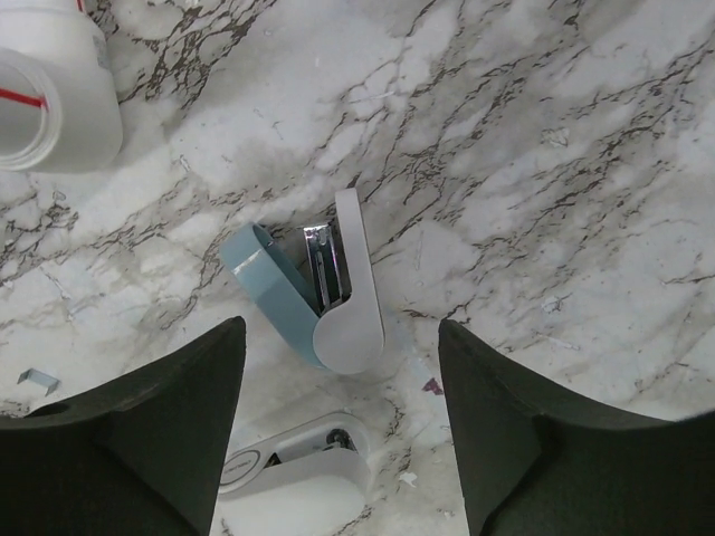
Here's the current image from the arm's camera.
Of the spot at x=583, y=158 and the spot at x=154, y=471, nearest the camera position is the spot at x=154, y=471.
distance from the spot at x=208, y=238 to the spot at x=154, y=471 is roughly 11.1 centimeters
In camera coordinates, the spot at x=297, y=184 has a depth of 17.5 centimeters.
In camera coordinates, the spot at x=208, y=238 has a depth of 17.8 centimeters.
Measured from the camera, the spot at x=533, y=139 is 17.3 centimeters away.
